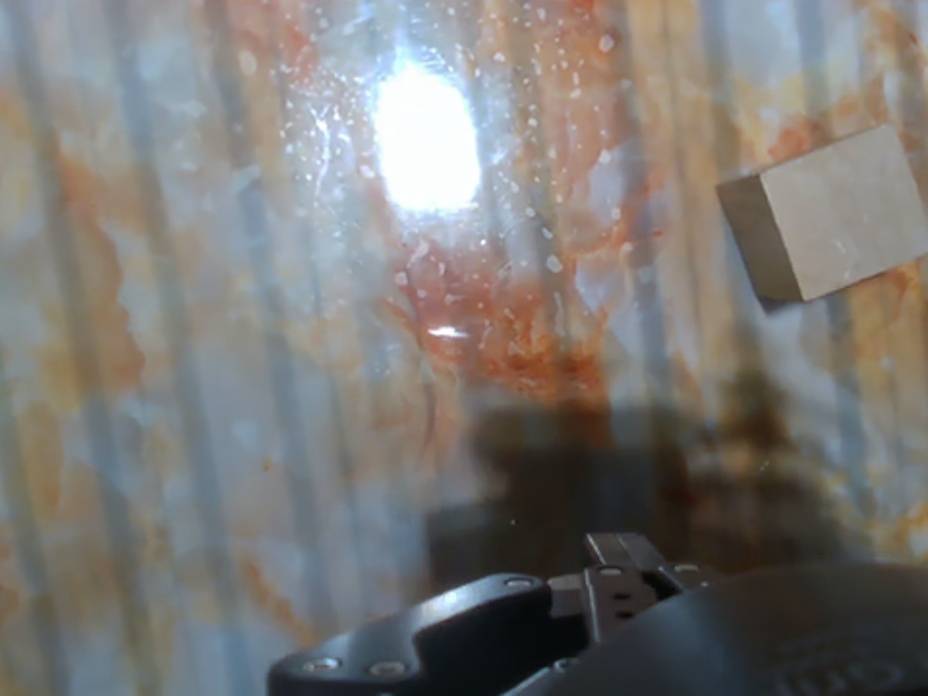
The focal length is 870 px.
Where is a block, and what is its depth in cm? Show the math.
Pixel: (826, 213)
Edge pixels: (804, 155), (853, 284)
Apparent span = √((853 - 804)² + (284 - 155)²) = 138 px
Real span ≈ 5.7 cm
Distance from the camera = focal length · real span / apparent span = 870 · 5.7 / 138 = 35.9 cm
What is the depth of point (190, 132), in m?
0.411
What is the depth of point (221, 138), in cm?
41.2
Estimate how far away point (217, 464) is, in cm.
42.8
